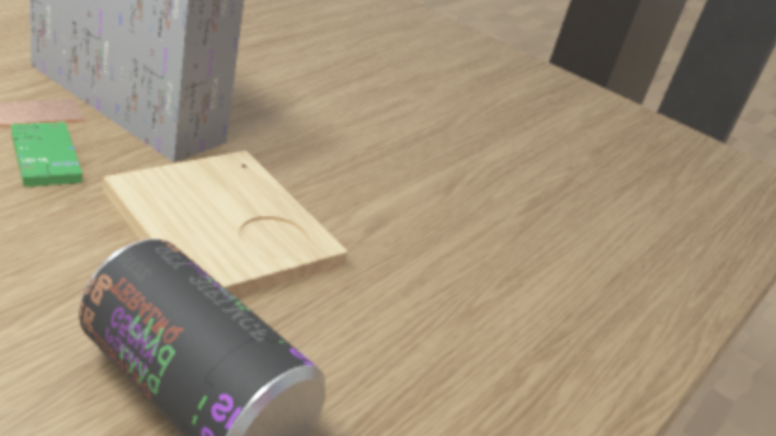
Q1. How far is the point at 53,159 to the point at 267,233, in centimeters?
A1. 16.0 centimetres

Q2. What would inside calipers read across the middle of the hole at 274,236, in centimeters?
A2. 4.7 centimetres

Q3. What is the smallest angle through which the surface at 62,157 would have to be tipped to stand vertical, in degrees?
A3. 90°

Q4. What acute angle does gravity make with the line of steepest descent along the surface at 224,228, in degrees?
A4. 90°

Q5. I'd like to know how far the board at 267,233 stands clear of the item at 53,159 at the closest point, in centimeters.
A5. 1.6 centimetres

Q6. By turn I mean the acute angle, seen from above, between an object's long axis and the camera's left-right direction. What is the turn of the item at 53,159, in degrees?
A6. 63°

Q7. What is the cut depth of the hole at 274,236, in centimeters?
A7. 0.3 centimetres

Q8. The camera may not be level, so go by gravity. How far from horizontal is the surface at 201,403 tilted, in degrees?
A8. 63°

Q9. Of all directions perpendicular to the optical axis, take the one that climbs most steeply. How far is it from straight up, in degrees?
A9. 33°

